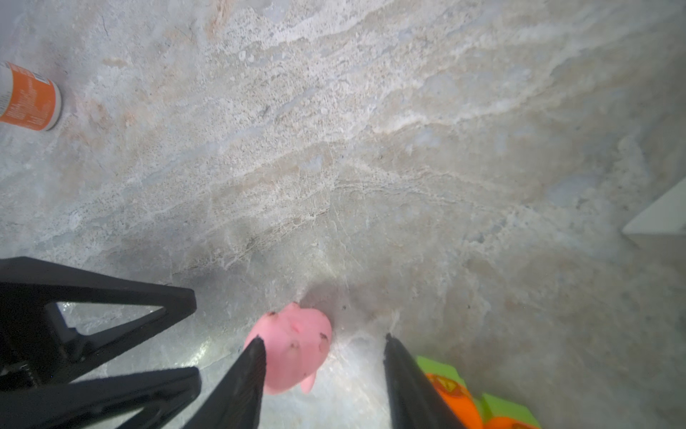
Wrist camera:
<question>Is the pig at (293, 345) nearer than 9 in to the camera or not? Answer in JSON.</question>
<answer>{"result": true}</answer>
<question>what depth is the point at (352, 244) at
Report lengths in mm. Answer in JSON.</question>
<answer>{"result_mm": 134}</answer>
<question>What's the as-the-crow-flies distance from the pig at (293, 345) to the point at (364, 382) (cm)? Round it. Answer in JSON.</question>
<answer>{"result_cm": 5}</answer>
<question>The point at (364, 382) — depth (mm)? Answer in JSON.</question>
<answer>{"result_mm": 129}</answer>
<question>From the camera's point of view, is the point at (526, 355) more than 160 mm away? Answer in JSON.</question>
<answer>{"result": false}</answer>
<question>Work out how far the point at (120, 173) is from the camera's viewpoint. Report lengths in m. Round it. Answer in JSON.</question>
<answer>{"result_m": 0.19}</answer>
